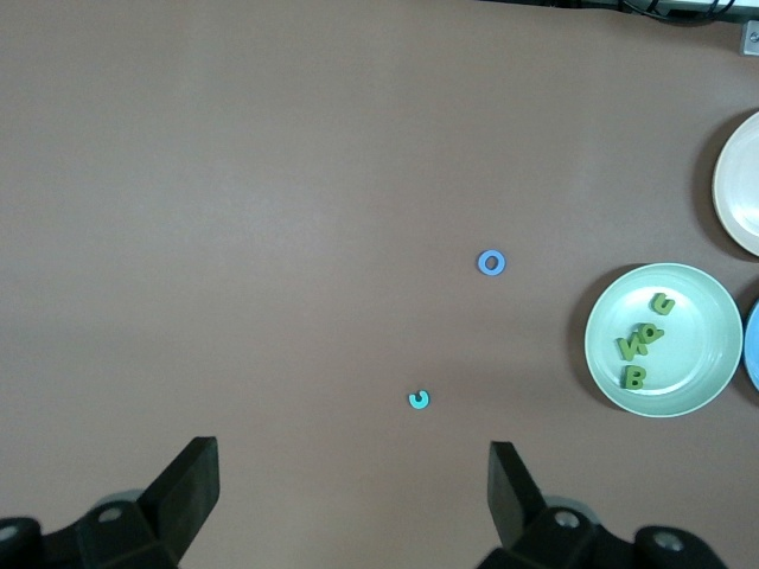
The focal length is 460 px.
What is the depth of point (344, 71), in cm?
58.9
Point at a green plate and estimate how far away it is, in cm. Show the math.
Pixel: (689, 364)
Opposite edges: (663, 263), (663, 416)
Size in pixels = 416 − 263 = 153 px
Actual size ≈ 19.7 cm
Distance = focal length × actual size ÷ size in pixels = 460 × 19.7 ÷ 153 = 59.2 cm
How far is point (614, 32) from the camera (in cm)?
57.9
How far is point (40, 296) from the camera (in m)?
0.61
